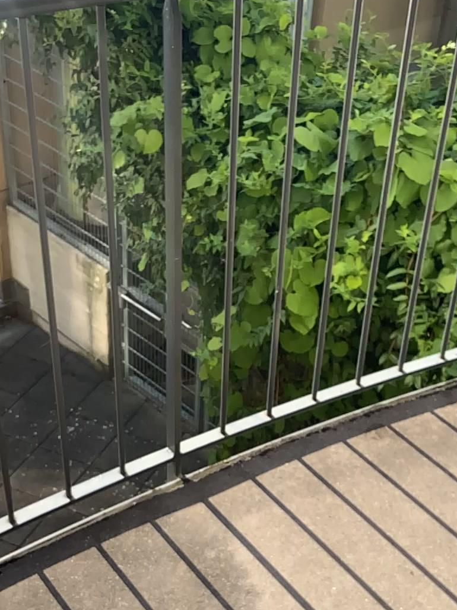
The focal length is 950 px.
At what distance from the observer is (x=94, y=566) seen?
1.82 meters

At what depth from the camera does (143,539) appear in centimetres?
190

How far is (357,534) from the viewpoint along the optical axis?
194 centimetres

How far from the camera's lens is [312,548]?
1899mm
